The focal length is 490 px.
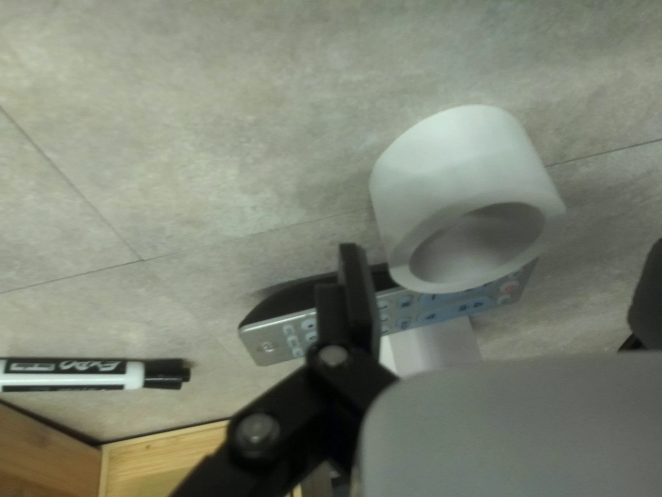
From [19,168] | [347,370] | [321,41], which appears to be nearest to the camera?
[347,370]

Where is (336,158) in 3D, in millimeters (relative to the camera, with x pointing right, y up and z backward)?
(2, 35, -192)

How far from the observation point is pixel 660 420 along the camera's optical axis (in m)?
0.075

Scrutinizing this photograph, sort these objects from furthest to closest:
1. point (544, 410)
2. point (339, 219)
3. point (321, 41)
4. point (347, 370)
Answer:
point (339, 219) > point (321, 41) > point (347, 370) > point (544, 410)

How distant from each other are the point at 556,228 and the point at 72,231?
190mm

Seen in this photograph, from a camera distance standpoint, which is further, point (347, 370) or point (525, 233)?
point (525, 233)

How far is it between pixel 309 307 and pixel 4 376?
0.590ft

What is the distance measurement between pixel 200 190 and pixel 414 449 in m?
0.147

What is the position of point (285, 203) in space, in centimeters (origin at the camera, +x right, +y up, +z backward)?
(-1.9, 1.9, -20.8)

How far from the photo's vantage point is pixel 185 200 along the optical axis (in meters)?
0.198

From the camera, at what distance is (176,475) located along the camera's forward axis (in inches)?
15.91

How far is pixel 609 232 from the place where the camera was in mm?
269

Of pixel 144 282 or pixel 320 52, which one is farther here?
pixel 144 282

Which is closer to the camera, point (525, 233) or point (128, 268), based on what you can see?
point (525, 233)

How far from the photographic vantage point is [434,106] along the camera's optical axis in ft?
0.587

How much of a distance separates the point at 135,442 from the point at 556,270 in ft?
1.194

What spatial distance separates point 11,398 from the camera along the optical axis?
12.95 inches

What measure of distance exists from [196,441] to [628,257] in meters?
0.352

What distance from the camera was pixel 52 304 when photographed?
0.800 feet

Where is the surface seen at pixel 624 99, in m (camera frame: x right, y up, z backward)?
(0.110, 0.056, -0.190)

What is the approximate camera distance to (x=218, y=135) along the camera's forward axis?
17.4cm

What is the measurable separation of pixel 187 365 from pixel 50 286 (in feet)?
0.389

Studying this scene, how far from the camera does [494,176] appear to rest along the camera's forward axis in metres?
0.161
